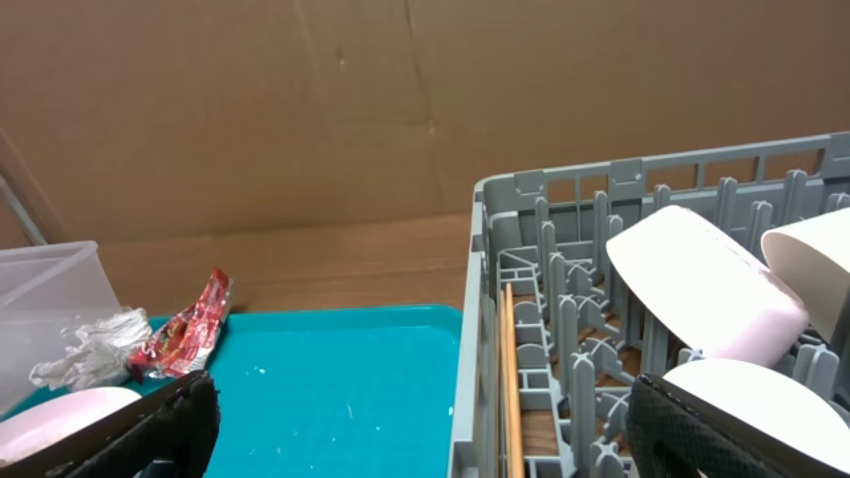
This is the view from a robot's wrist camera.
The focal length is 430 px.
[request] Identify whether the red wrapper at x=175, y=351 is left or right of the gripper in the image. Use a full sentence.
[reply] To grasp the red wrapper at x=175, y=351, the jaws have to slide left.
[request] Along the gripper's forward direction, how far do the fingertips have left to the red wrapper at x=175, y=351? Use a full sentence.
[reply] In the gripper's forward direction, the gap from the tips to the red wrapper at x=175, y=351 measures 26.3 centimeters.
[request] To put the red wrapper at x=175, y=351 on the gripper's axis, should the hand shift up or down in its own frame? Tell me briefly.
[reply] It's down.
